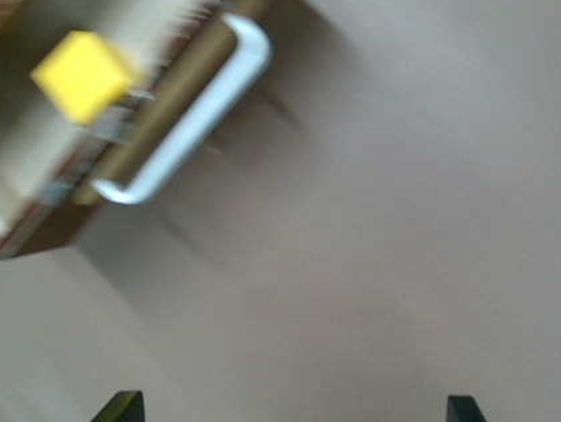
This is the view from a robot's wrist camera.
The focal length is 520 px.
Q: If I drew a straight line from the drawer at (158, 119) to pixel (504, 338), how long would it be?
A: approximately 367 millimetres
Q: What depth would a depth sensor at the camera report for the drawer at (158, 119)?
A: approximately 386 millimetres
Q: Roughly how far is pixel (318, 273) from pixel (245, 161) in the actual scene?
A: approximately 136 millimetres
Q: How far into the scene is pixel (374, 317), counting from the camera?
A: approximately 505 millimetres
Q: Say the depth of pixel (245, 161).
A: approximately 534 millimetres
